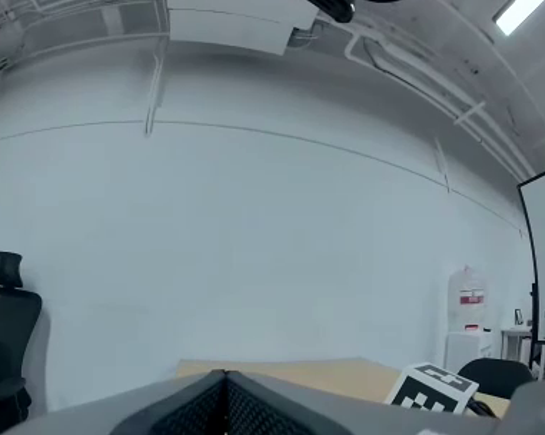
* **the surface at (252, 324) depth from viewpoint (centimeters):** 96.5
* **farther target (the surface at (149, 153), the surface at (356, 113)):** surface at (356, 113)
* **the surface at (22, 253) z distance from camera (centimeters):** 68.0
* **range to the surface at (150, 193) (centimeters):** 104.1
* **camera-to-surface at (276, 243) distance (centimeters):** 115.6
* **camera depth of the surface at (235, 344) (centimeters):** 90.1
* **straight-line distance the surface at (235, 344) to the surface at (276, 243) (centimeters):** 56.0
* **3D distance between the surface at (22, 253) and the surface at (252, 324) (centimeters):** 134.4
